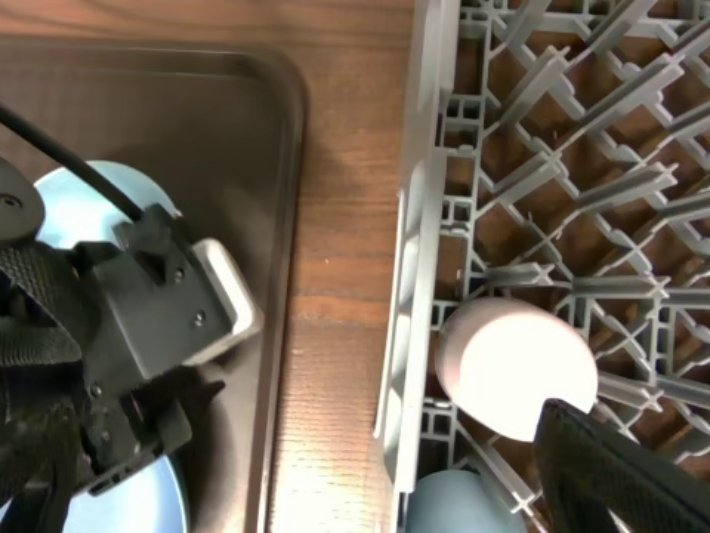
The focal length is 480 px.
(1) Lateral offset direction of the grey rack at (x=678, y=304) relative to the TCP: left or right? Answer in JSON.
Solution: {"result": "right"}
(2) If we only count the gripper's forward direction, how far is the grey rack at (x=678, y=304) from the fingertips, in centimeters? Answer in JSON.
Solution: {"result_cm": 16.9}
